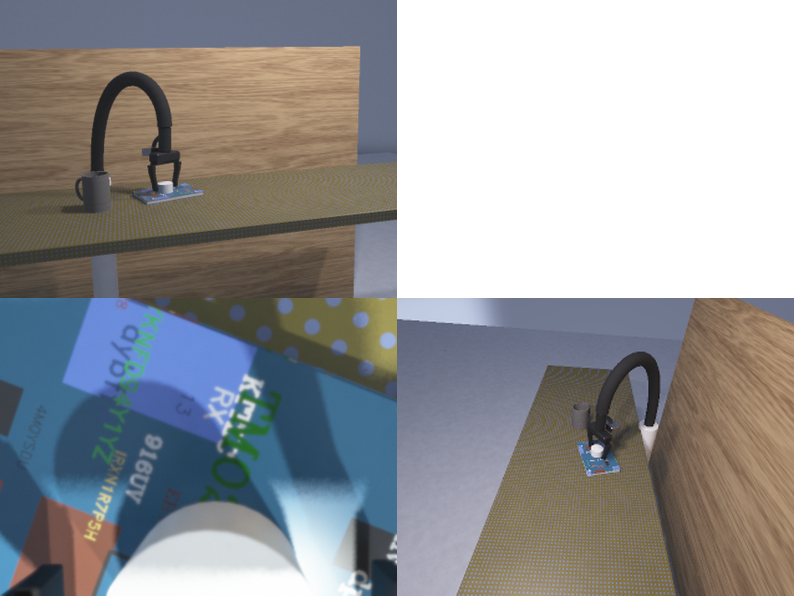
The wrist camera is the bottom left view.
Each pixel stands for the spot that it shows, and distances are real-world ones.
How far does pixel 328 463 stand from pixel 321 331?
3.9cm

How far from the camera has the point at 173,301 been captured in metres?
0.118

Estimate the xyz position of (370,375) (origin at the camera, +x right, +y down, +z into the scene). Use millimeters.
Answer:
(50, -21, 115)

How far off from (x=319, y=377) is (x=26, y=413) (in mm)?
80

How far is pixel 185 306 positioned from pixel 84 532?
71 millimetres

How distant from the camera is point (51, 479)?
4.49 inches

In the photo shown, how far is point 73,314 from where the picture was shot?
4.33 inches

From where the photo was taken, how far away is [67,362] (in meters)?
0.111

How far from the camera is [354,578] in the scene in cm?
10.9

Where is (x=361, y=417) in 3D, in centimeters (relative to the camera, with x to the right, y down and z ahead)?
(4.3, -0.8, 10.5)

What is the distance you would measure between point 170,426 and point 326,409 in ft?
0.138

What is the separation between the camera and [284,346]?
0.116m

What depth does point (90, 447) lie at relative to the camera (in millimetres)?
112

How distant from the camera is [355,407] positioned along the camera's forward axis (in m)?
0.105

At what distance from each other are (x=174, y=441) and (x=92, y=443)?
23mm

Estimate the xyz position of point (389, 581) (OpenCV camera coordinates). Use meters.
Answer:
(0.043, 0.030, 0.088)

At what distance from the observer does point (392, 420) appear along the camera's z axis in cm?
10.4

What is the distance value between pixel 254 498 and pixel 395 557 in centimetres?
4.2
